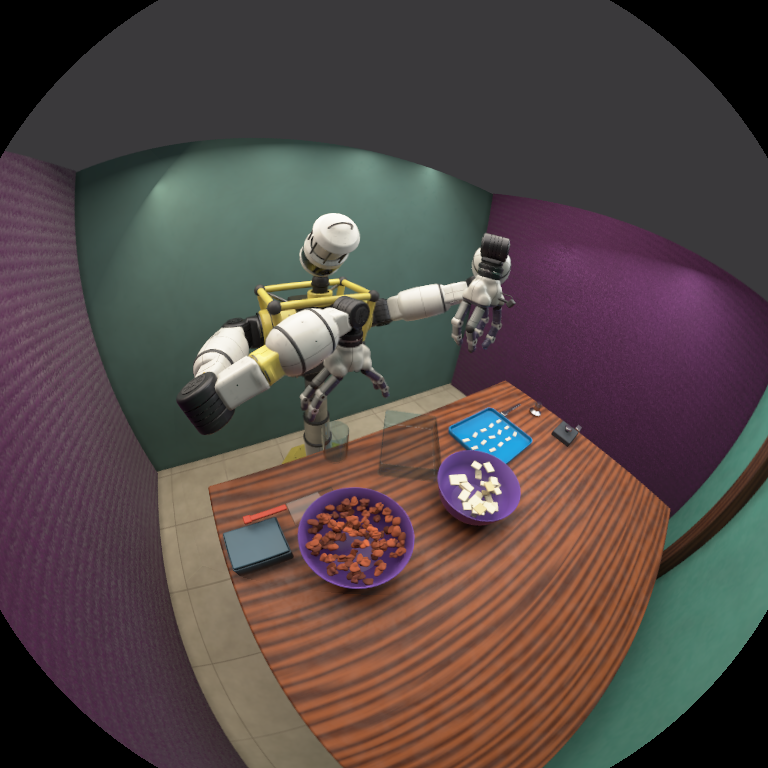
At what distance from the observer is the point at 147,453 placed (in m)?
1.349

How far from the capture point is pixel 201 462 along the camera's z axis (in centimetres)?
164.0

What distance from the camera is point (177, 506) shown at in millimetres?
1291

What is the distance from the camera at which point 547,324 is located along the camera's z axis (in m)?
1.834

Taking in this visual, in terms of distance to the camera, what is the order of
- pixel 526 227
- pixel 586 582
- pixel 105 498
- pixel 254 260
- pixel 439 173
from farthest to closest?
pixel 526 227 > pixel 439 173 > pixel 254 260 > pixel 105 498 > pixel 586 582

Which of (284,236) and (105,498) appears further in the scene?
(284,236)

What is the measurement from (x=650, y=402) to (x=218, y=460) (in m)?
3.164

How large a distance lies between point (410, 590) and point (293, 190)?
1.812 meters

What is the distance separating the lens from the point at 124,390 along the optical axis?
1091 mm

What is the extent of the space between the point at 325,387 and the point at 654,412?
6.920 ft

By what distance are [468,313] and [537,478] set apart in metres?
1.915

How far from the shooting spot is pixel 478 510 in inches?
29.16

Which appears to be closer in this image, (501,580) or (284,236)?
(501,580)

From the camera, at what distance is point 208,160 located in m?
0.794

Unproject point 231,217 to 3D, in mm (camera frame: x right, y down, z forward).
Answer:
(-791, -863, 1048)

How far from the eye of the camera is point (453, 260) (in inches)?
80.60

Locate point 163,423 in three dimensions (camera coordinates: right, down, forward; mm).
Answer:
(-1468, 263, 1353)

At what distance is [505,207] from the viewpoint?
179.6 centimetres

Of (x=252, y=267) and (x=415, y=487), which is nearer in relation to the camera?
(x=415, y=487)

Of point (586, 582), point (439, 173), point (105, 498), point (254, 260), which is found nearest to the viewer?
point (586, 582)

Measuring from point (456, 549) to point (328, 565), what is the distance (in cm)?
39.5

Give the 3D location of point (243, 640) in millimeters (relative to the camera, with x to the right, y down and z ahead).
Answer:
(-692, 1264, 754)

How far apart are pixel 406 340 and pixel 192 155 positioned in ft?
6.667
